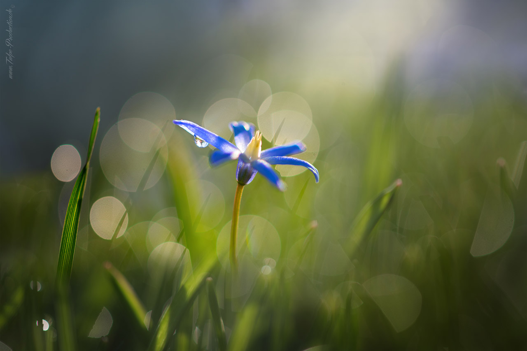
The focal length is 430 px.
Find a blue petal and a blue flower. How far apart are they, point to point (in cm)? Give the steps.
Blue petal: pixel (206, 135), depth ≈ 9.0 cm
Blue flower: pixel (248, 152), depth ≈ 9.9 cm
Gap across the image ≈ 0.9 cm
Depth gap = 9.9 - 9.0 = 0.9 cm
Total distance = √(gap across the image² + depth gap²) = √(0.9² + 0.9²) = 1.3 cm
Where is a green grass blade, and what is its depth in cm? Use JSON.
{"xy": [74, 213], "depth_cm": 8.6}
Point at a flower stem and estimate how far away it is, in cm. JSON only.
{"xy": [235, 227], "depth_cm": 9.5}
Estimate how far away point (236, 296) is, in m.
0.11
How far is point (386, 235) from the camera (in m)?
0.14
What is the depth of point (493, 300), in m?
0.10
